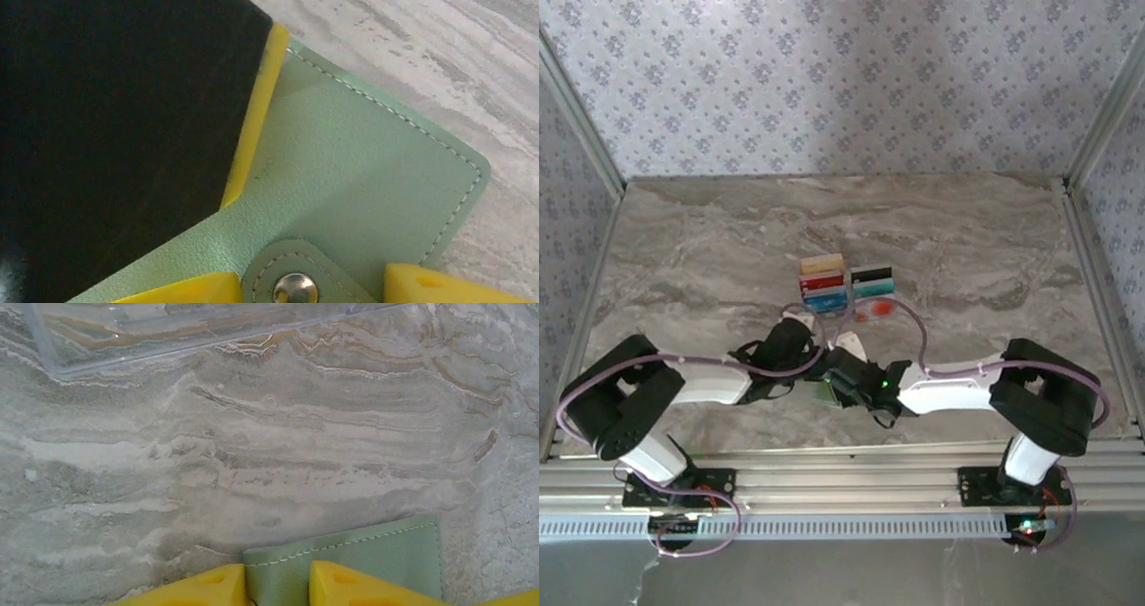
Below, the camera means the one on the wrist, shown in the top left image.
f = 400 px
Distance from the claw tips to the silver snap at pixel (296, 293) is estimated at 0.4 centimeters.
